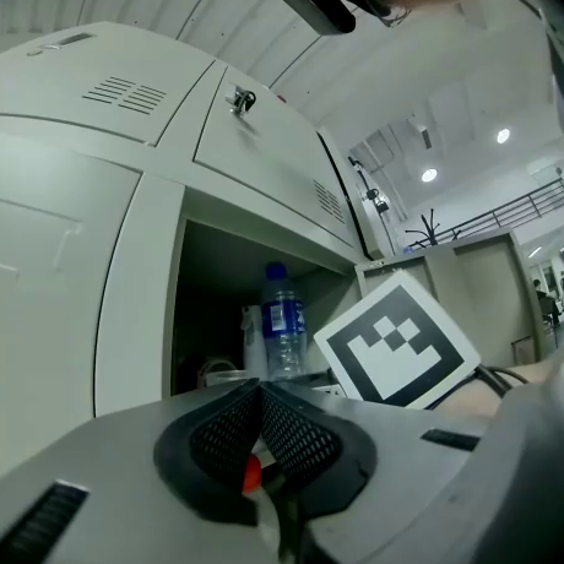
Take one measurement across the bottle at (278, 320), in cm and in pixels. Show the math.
True span ~ 5.7 cm
Opposite edges: (262, 323), (303, 317)
Span in the image = sqrt((303 - 262)**2 + (323 - 317)**2) = 41 px
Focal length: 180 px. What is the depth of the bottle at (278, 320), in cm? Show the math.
Distance from the camera = focal length * true span / span in the image = 180 * 5.7 / 41 = 25.0 cm
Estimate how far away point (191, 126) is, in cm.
13.5
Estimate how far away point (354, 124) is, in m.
1.024
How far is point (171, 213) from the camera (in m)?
0.102
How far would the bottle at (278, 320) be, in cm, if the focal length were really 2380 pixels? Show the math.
Distance from the camera = focal length * true span / span in the image = 2380 * 5.7 / 41 = 330.9 cm
